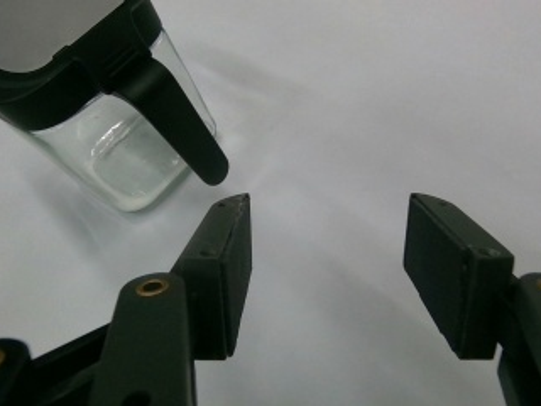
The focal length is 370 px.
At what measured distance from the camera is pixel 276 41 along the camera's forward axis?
9.70 inches

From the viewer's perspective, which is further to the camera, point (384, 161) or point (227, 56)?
point (227, 56)

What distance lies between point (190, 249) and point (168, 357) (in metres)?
0.03

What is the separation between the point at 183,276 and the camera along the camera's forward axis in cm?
7.2

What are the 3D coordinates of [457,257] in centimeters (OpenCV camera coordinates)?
(3.8, 1.1, 7.2)

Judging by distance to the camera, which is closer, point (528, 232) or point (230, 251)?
point (230, 251)

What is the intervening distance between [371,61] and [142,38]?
13.3 centimetres

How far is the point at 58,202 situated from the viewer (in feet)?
0.71

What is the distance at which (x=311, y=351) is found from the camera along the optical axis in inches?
5.39

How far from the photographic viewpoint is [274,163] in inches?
7.49

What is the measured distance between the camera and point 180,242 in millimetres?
180

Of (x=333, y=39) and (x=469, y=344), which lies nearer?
(x=469, y=344)

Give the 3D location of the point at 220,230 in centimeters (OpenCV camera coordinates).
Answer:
(-1.1, 0.6, 8.3)

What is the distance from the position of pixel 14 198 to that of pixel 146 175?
0.09 metres

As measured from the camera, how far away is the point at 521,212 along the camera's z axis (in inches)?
5.56

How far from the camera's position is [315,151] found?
0.19 m

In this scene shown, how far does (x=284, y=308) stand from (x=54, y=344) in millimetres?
104

